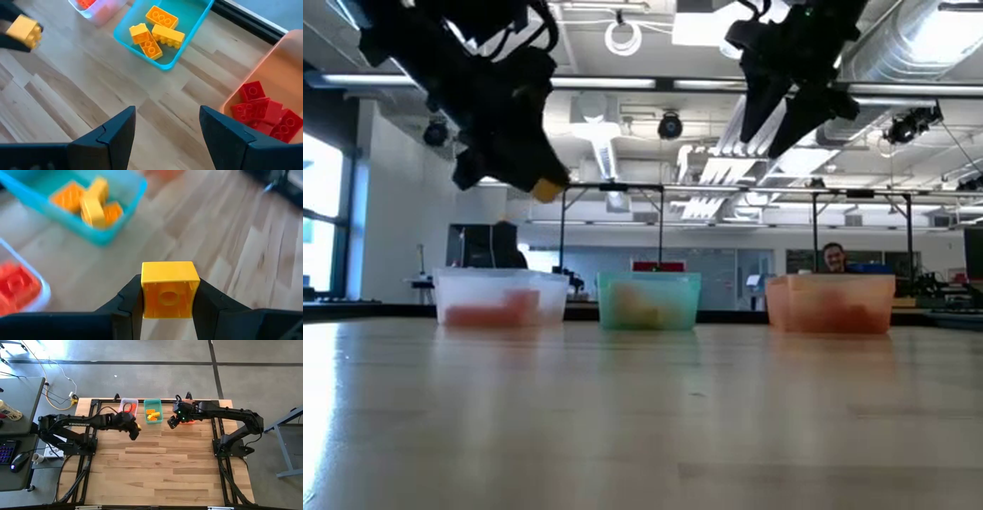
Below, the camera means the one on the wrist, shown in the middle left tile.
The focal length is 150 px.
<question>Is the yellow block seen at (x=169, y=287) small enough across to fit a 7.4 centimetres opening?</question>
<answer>Yes.</answer>
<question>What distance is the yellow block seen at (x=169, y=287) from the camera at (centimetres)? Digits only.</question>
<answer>8.5</answer>
